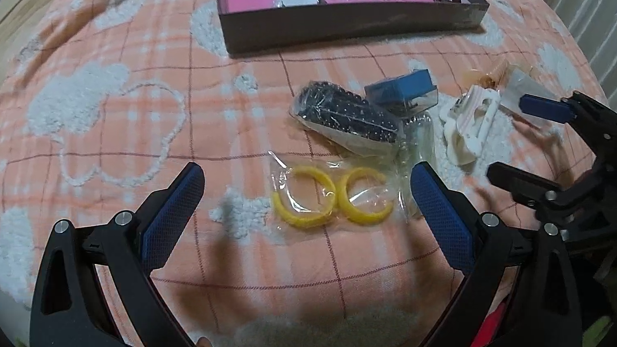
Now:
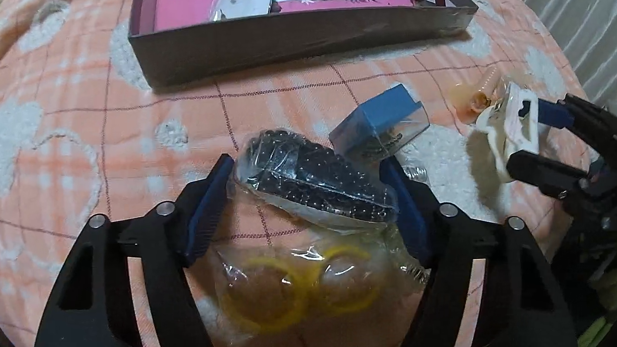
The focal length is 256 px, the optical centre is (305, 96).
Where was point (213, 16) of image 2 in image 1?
[276, 5]
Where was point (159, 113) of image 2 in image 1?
[236, 70]
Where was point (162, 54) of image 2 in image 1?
[242, 28]
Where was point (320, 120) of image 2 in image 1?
[354, 80]
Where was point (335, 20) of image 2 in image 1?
[366, 10]
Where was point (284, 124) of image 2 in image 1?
[328, 80]
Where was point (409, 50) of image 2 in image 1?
[427, 38]
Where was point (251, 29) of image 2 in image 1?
[306, 14]
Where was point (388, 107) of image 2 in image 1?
moved
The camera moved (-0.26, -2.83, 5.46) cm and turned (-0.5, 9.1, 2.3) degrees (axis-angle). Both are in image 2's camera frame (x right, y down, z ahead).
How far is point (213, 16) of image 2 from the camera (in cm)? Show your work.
Same point in image 1: (276, 5)
Lens distortion: too large to triangulate
Depth by eye ~ 16.7 cm
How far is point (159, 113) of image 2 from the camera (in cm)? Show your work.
Same point in image 1: (236, 70)
Lens distortion: too large to triangulate
Depth by eye ~ 12.5 cm
